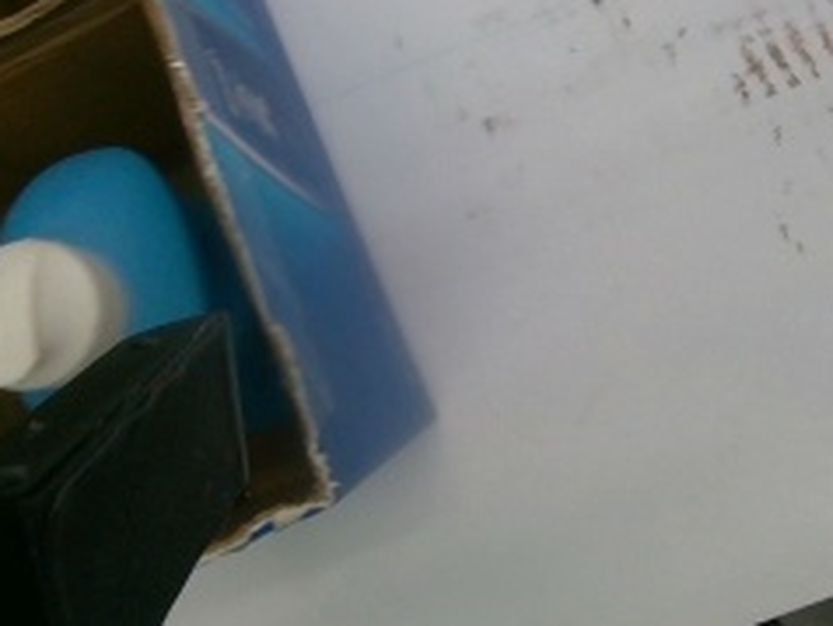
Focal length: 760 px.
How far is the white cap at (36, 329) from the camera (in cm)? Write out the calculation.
Real size ≈ 3.2 cm
Opposite edges: (36, 239), (36, 389)
Size in pixels = 389 − 239 = 150 px
Distance = focal length × real size / size in pixels = 760 × 3.2 / 150 = 16.2 cm
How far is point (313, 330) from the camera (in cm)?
22.3
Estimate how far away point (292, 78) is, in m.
0.349
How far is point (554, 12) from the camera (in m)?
0.355
